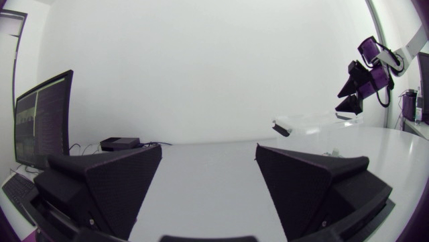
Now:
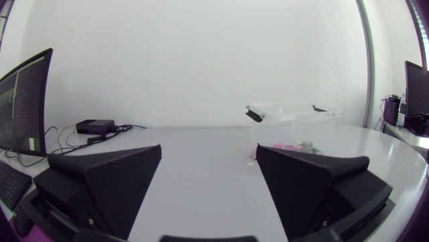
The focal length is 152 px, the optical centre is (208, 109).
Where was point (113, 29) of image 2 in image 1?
[133, 49]
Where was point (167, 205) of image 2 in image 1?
[199, 220]
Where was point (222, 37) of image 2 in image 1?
[241, 52]
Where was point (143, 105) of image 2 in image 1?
[168, 123]
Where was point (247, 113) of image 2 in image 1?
[273, 128]
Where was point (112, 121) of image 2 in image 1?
[138, 139]
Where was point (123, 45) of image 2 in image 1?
[144, 64]
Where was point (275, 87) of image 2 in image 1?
[296, 97]
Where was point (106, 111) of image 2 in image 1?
[130, 129]
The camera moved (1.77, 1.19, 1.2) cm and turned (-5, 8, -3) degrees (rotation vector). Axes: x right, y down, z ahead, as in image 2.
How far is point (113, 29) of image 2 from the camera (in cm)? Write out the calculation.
Match in image 1: (133, 49)
Lens distortion: too large to triangulate
Depth by eye: about 68.3 cm
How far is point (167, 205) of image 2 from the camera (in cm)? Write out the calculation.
Match in image 1: (199, 220)
Lens distortion: too large to triangulate
Depth by eye: about 26.9 cm
